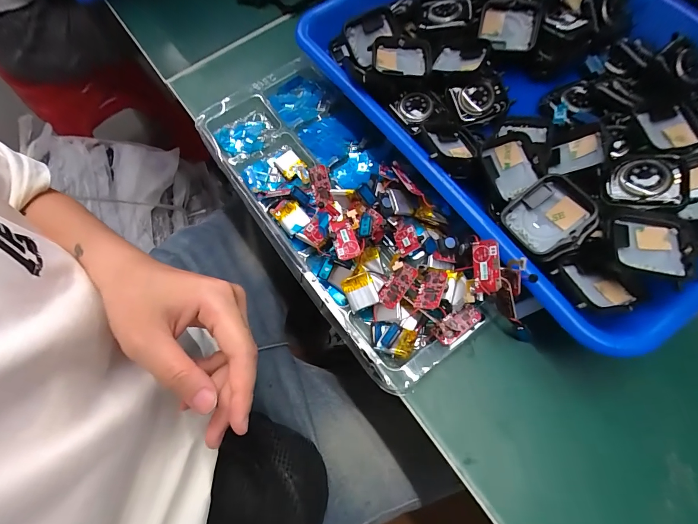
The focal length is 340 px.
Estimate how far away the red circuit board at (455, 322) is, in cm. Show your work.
Opposite edges: (436, 338), (477, 308)
Real span ≈ 3.0 cm
Span in pixels = √((477 - 436)² + (338 - 308)²) = 51 px
Distance = focal length · real span / span in pixels = 340 · 3.0 / 51 = 20.0 cm
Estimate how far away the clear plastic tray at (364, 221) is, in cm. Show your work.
Opposite edges: (238, 90), (462, 342)
Real span ≈ 23.1 cm
Span in pixels = √((462 - 238)² + (342 - 90)²) = 337 px
Distance = focal length · real span / span in pixels = 340 · 23.1 / 337 = 23.3 cm
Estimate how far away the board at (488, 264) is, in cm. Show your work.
Opposite edges: (484, 239), (489, 295)
Real span ≈ 3.0 cm
Span in pixels = √((489 - 484)² + (295 - 239)²) = 56 px
Distance = focal length · real span / span in pixels = 340 · 3.0 / 56 = 18.2 cm
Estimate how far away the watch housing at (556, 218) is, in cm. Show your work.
Opposite edges: (520, 245), (583, 191)
Real span ≈ 4.6 cm
Span in pixels = √((583 - 520)² + (245 - 191)²) = 83 px
Distance = focal length · real span / span in pixels = 340 · 4.6 / 83 = 18.8 cm
